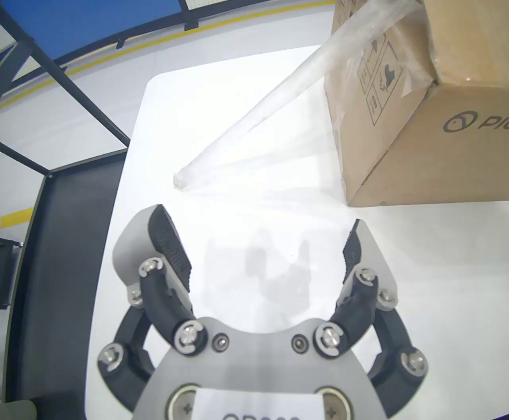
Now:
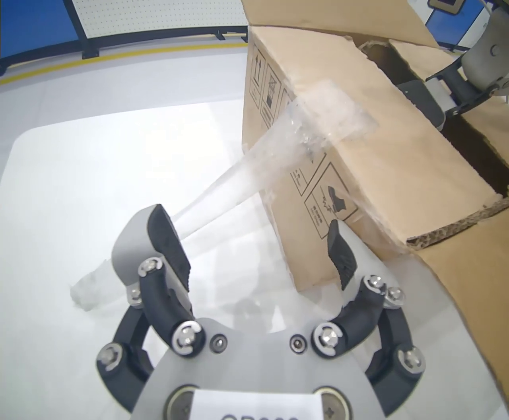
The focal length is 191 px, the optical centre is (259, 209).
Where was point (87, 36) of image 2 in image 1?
[189, 8]
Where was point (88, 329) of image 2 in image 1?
[184, 203]
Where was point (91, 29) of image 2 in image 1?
[192, 0]
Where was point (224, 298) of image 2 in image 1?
[283, 202]
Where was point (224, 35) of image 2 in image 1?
out of view
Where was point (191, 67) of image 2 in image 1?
[279, 30]
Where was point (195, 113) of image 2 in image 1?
[280, 55]
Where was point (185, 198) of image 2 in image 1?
[263, 124]
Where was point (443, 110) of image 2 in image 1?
out of view
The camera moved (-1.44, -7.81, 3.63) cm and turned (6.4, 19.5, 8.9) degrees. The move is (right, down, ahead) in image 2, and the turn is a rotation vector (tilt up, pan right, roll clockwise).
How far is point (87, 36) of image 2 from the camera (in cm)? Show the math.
In image 1: (189, 8)
Lens distortion: too large to triangulate
Estimated depth ≈ 136.4 cm
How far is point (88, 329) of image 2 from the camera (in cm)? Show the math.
In image 1: (184, 203)
Lens distortion: too large to triangulate
Estimated depth ≈ 17.5 cm
